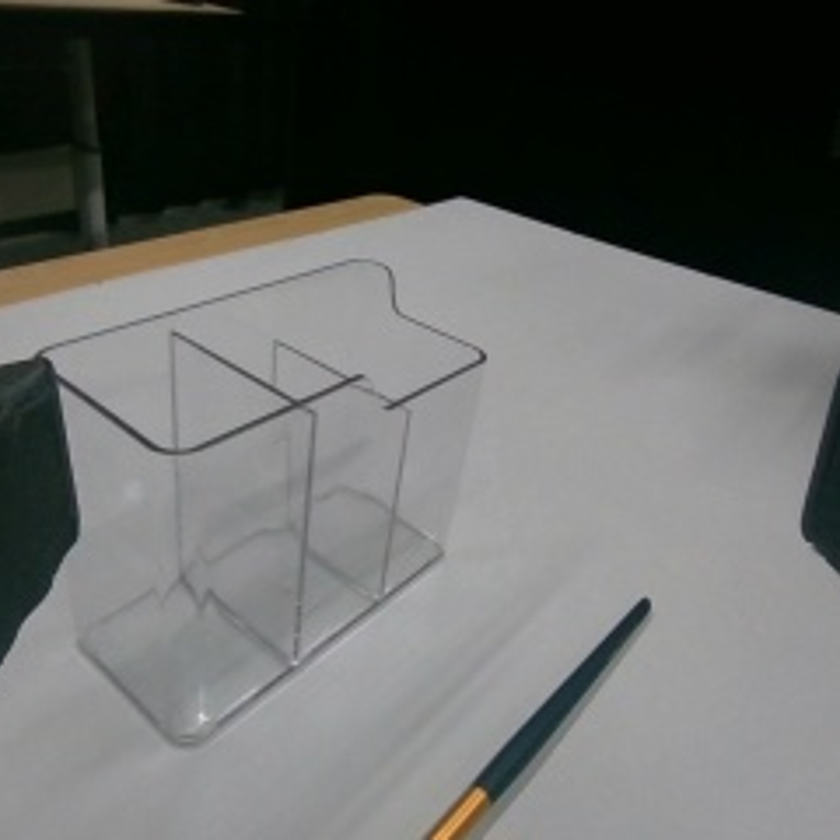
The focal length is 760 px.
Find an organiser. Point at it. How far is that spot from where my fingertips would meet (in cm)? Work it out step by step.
Where the fingertips would meet: pixel (421, 387), depth ≈ 10.8 cm
Organiser: pixel (288, 544), depth ≈ 20.5 cm
Ahead = object depth - fingertip depth = 20.5 - 10.8 = 9.7 cm
Right of the fingertips ≈ -3.2 cm
Down from the fingertips ≈ 3.8 cm
Total distance = √(ahead² + right² + down²) = √(9.7² + (-3.2)² + 3.8²) = 10.9 cm
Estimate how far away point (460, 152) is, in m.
1.249
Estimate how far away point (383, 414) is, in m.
0.214
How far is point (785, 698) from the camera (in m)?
0.252
